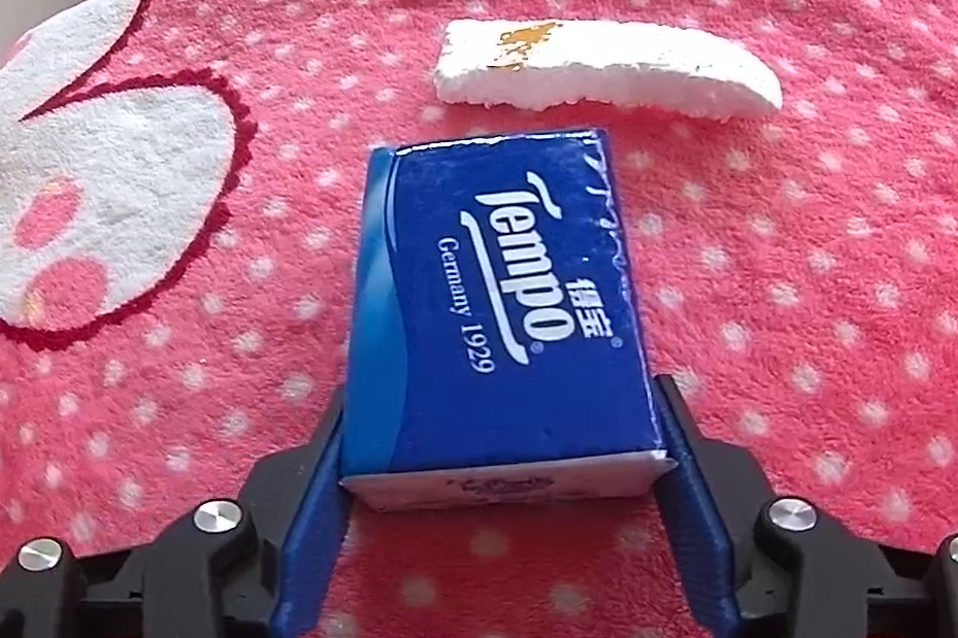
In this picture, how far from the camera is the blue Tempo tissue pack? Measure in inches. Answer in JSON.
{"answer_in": 4}
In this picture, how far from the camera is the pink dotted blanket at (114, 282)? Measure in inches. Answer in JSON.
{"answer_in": 6}
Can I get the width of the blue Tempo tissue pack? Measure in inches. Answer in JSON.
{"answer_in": 2}
